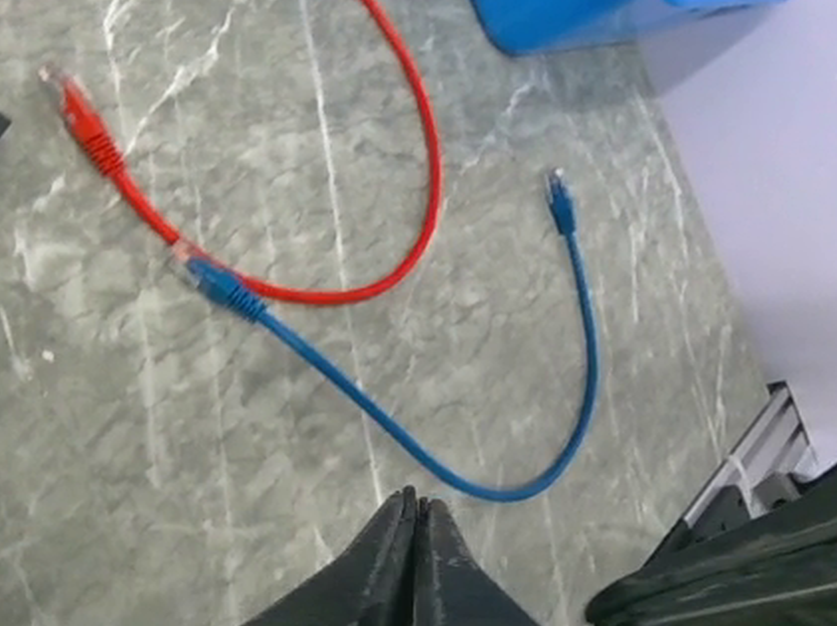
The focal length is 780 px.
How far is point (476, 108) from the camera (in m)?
0.484
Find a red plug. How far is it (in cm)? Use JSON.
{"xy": [88, 132], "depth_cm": 28.6}
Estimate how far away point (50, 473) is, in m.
0.264
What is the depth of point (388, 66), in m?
0.432
